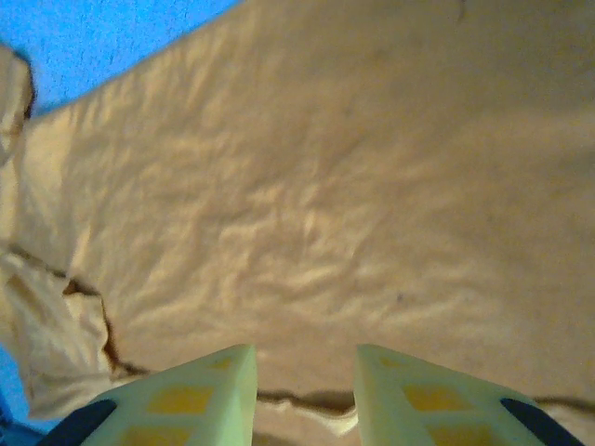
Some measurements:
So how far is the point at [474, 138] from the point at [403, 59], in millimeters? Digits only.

48

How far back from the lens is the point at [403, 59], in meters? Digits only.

0.164

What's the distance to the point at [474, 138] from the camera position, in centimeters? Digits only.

16.0

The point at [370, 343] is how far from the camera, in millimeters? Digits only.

217

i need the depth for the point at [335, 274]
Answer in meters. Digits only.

0.215

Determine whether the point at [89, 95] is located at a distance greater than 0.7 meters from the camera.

no

